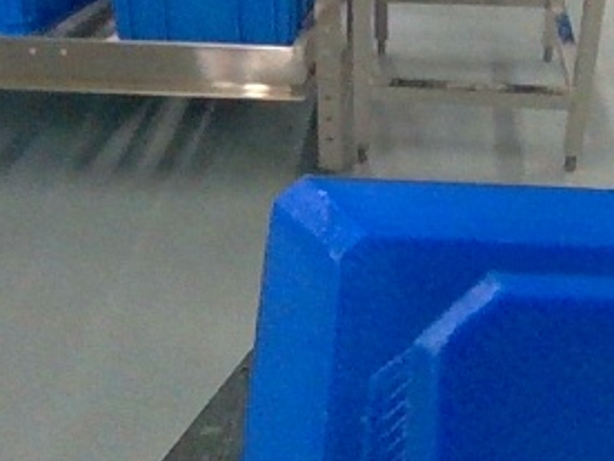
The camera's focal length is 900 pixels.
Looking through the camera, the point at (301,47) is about 168 centimeters away.
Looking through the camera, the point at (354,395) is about 6 centimeters away.
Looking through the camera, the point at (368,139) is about 202 centimeters away.
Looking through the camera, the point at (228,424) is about 7 centimeters away.
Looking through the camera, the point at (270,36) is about 170 centimeters away.
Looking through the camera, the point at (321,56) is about 181 centimeters away.
